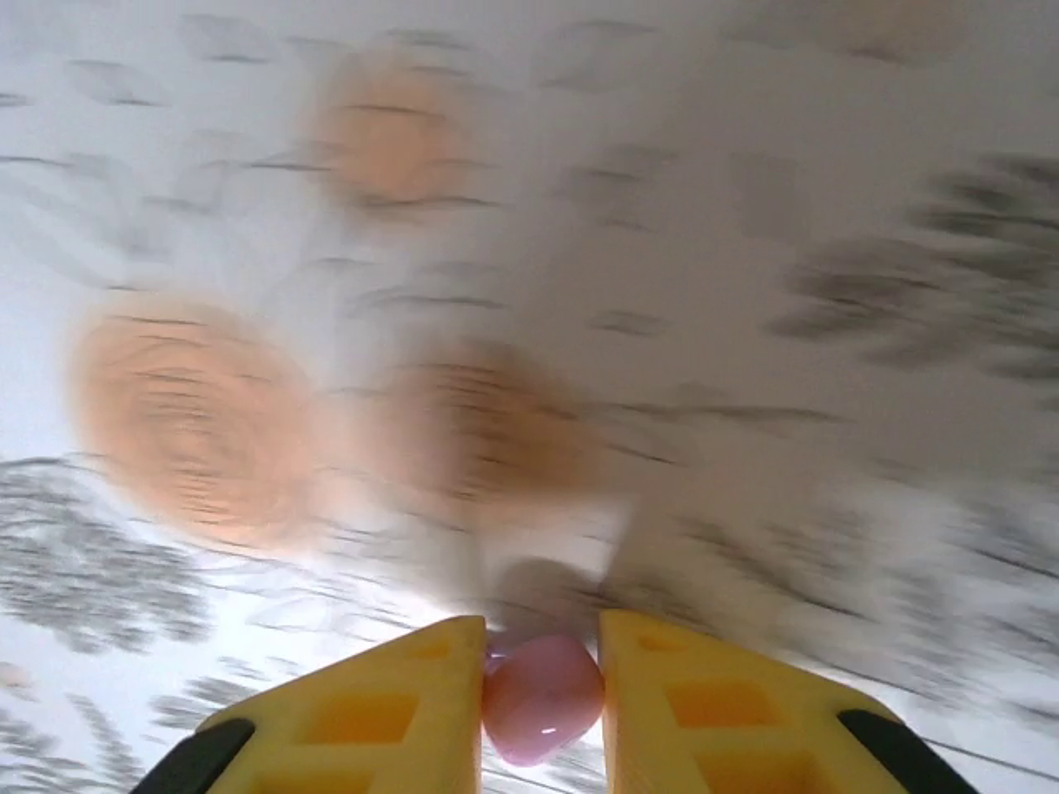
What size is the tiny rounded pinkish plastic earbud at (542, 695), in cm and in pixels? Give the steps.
Physical span ~ 1.8 cm
Edges: (487, 733), (593, 662)
Span in pixels = sqrt((593 - 487)**2 + (733 - 662)**2) = 128 px
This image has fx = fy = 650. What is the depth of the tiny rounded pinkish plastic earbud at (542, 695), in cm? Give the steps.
Depth = focal length * physical span / span in pixels = 650 * 1.8 / 128 = 9.1 cm
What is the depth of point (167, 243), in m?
0.081
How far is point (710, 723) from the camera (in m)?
0.072
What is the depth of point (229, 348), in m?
0.086
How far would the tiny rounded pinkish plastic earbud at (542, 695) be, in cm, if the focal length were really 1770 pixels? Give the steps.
Depth = focal length * physical span / span in pixels = 1770 * 1.8 / 128 = 24.9 cm
